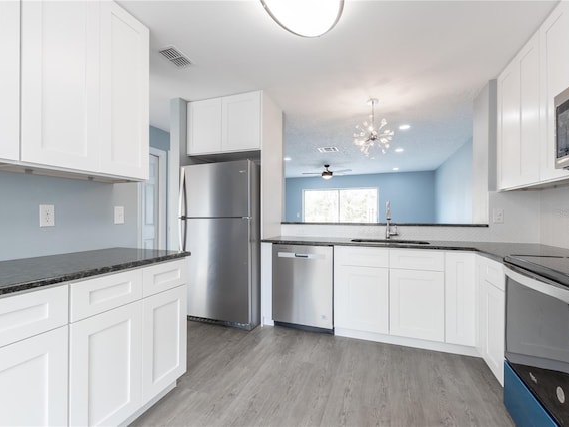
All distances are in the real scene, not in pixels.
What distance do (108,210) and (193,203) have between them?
1129 millimetres

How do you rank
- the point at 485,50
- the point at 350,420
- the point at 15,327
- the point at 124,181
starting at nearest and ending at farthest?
the point at 15,327 < the point at 350,420 < the point at 124,181 < the point at 485,50

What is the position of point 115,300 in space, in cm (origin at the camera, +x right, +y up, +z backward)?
(-83, -42, -138)

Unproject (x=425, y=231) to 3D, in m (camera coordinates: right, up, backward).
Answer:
(1.46, -0.18, -3.10)

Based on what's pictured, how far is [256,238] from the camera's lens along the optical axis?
9.99ft

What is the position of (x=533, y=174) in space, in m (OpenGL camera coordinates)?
(1.75, 0.27, -2.13)

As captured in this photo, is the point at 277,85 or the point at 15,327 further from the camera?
the point at 277,85

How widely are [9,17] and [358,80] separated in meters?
2.59

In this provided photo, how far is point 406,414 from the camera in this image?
171cm

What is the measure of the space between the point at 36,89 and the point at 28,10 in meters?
0.35

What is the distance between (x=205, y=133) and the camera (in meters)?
3.27

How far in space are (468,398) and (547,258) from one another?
995 millimetres

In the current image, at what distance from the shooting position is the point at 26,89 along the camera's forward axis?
1256 millimetres

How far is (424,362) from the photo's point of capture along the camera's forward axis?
7.72 ft

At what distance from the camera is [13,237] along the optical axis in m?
1.43

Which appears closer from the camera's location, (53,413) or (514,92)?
(53,413)

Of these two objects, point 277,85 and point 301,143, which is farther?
point 301,143

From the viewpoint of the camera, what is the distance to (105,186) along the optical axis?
1953 millimetres

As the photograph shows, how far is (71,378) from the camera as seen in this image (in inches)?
46.1

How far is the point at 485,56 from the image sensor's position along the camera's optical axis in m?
2.46

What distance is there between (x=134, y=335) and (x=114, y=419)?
15.1 inches

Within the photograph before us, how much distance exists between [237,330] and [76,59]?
2542mm

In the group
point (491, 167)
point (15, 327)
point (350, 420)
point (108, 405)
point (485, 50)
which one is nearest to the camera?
point (15, 327)
